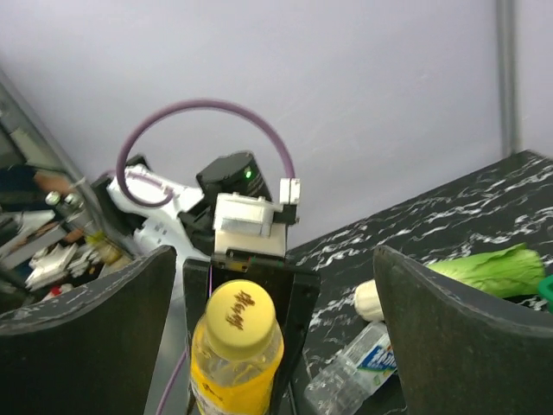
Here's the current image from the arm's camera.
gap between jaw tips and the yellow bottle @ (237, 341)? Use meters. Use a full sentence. Measured from the fingertips, the yellow bottle @ (237, 341) is 0.039m away.
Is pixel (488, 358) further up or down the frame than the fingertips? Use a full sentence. In the frame, pixel (488, 358) appears further down.
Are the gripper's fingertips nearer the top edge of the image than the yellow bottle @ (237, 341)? Yes.
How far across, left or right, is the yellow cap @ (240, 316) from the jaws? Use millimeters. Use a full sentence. The off-center distance of the yellow cap @ (240, 316) from the gripper centerline is 15mm left.
